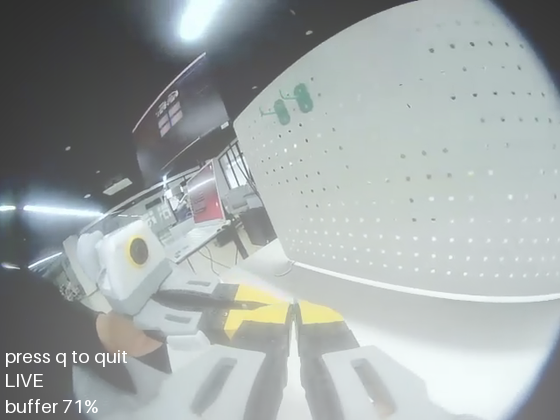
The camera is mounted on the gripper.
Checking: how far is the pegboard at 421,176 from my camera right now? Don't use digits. Fifteen centimetres.
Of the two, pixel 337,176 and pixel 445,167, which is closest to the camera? Pixel 445,167.
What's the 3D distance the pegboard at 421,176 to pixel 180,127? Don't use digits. Seventy-four centimetres.
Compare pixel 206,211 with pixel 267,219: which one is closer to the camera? Pixel 206,211.
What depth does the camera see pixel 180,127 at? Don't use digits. Fifty-nine centimetres.
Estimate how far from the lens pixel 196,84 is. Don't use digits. Fifty-one centimetres.
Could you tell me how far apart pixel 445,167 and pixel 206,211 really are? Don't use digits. Eighty-one centimetres.
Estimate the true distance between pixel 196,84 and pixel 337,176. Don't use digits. Sixty-two centimetres.
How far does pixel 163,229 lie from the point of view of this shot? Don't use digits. Four hundred seventy-nine centimetres.
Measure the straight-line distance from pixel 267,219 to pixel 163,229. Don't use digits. Three hundred ninety-nine centimetres.
